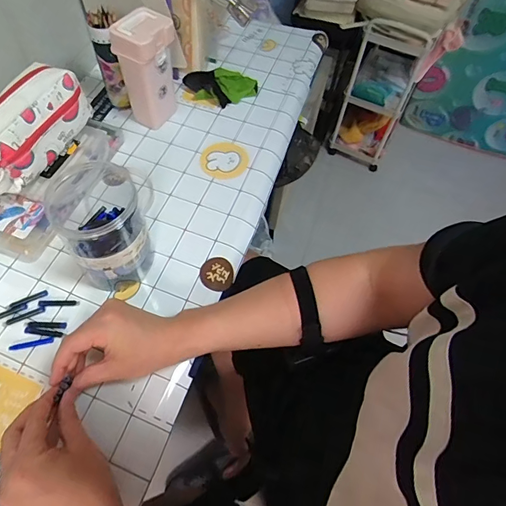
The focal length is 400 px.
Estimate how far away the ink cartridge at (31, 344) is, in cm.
48.5
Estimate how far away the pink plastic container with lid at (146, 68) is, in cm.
64.3
